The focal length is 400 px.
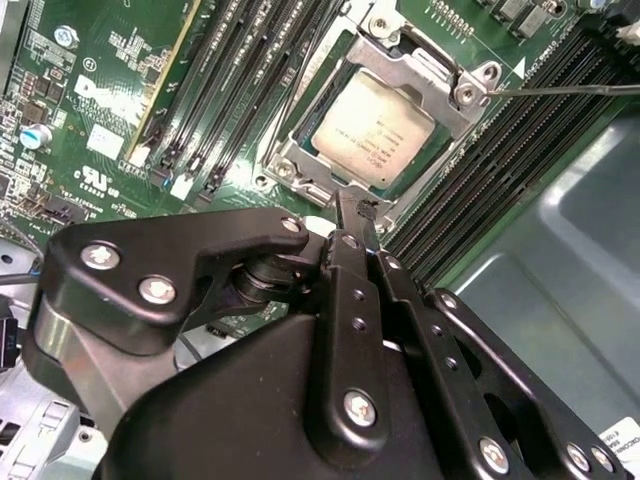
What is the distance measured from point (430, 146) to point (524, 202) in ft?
0.197

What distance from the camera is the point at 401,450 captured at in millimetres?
67

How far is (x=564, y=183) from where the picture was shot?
190mm

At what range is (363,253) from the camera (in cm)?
12.3

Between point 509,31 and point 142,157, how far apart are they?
15.6 cm

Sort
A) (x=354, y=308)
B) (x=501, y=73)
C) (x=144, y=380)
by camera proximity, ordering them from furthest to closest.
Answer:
(x=501, y=73) > (x=354, y=308) > (x=144, y=380)

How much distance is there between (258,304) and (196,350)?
16.6cm

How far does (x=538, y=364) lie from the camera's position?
15.7cm

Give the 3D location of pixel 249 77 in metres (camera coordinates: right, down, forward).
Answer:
(-0.028, -0.065, 0.160)

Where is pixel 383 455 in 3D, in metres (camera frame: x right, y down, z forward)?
(0.011, 0.036, 0.065)

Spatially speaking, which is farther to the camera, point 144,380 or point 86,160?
point 86,160

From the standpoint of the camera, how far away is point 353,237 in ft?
0.424

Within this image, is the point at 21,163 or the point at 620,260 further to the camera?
the point at 21,163

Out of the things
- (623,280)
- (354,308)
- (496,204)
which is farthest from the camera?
(496,204)

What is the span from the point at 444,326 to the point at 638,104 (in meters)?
0.156

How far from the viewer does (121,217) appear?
0.632 ft

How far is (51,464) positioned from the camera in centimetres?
15.4

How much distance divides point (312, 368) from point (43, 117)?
0.163m

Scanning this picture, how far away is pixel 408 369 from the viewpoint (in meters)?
0.089

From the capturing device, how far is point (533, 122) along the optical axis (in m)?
0.175

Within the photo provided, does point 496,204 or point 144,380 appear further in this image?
point 496,204

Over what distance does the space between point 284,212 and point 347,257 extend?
0.023 m

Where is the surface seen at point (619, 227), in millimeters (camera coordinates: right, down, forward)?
(122, -4, 159)
